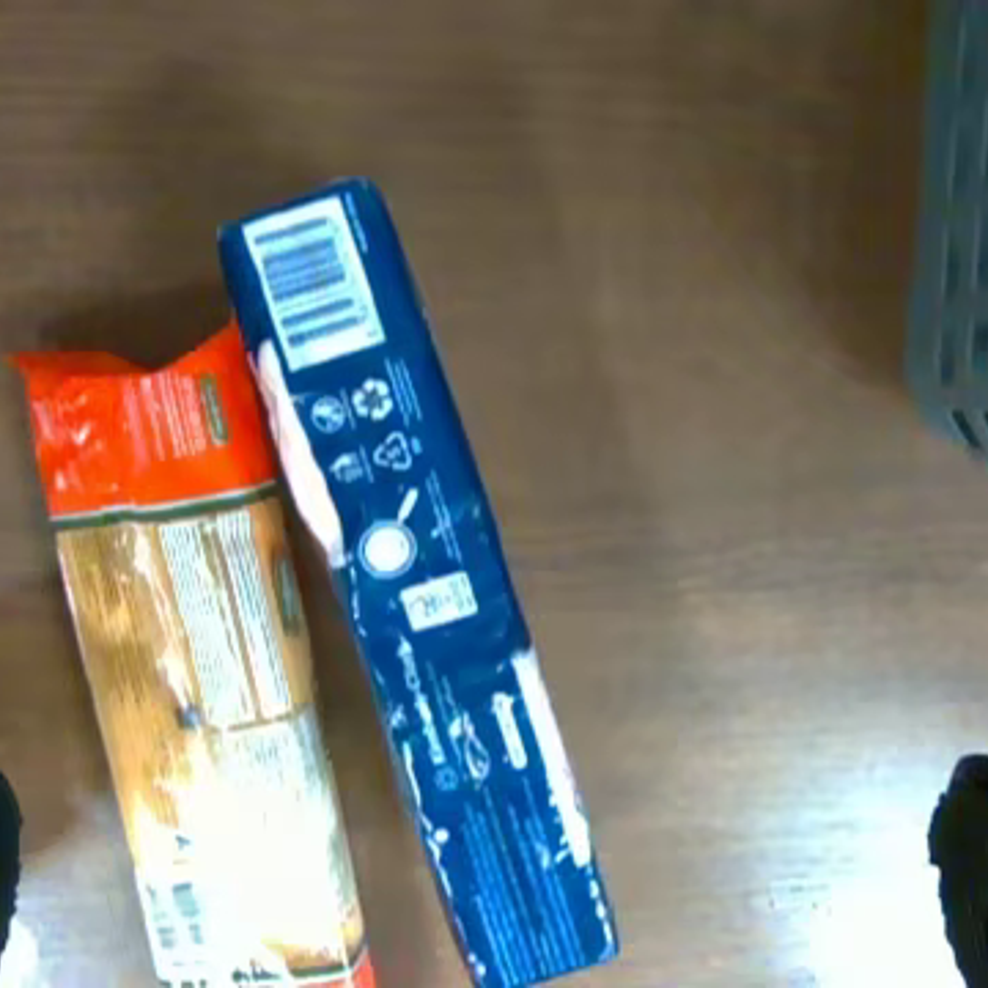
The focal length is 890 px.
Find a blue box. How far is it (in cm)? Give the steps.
Location: (366, 421)
Opposite edges: (348, 614), (504, 560)
Size in the image = √((504 − 348)² + (614 − 560)²) = 165 px
Actual size ≈ 5.2 cm
Depth = focal length × actual size / size in the image = 890 × 5.2 / 165 = 28.0 cm
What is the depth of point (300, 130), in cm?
33.8
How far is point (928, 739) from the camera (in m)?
0.382
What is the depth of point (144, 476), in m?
0.302
